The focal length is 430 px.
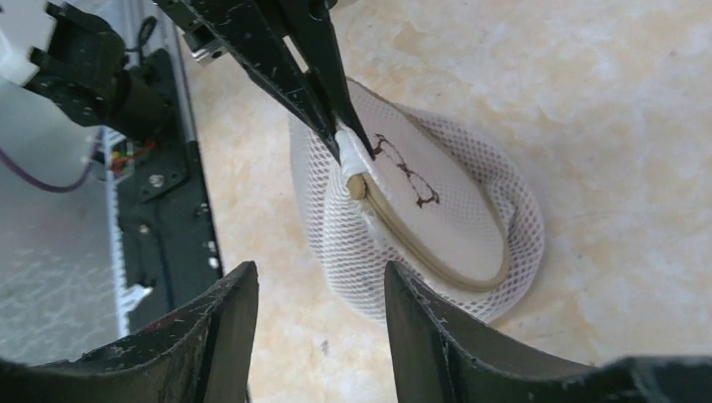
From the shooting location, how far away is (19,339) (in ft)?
1.532

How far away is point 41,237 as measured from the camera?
50.9cm

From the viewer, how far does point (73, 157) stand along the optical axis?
21.04 inches

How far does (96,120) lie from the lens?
41.1 centimetres

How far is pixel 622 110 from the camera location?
317mm

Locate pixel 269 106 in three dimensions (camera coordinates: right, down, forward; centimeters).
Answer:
(-9.0, -9.8, 44.2)

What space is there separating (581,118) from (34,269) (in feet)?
1.961

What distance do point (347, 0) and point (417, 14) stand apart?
0.270 ft

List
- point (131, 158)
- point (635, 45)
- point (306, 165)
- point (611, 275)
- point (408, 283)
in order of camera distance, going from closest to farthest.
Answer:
point (408, 283) → point (306, 165) → point (611, 275) → point (635, 45) → point (131, 158)

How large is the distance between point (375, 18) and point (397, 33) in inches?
1.28

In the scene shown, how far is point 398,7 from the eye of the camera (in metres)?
0.420

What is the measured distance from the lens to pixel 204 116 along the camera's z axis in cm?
47.4

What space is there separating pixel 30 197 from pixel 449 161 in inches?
21.85

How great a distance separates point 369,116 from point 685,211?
0.703 ft

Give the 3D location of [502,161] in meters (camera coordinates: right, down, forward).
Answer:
(0.101, -0.028, 0.307)

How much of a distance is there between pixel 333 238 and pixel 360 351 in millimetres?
121

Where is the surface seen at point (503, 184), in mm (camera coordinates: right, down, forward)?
(102, -12, 306)

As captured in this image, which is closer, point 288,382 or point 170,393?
point 170,393

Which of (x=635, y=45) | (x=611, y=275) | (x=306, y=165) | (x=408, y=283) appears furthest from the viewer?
(x=635, y=45)

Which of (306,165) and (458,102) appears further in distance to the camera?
(458,102)

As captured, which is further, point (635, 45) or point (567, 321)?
point (635, 45)

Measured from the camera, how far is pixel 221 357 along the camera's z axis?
9.0 cm

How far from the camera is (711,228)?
277 millimetres
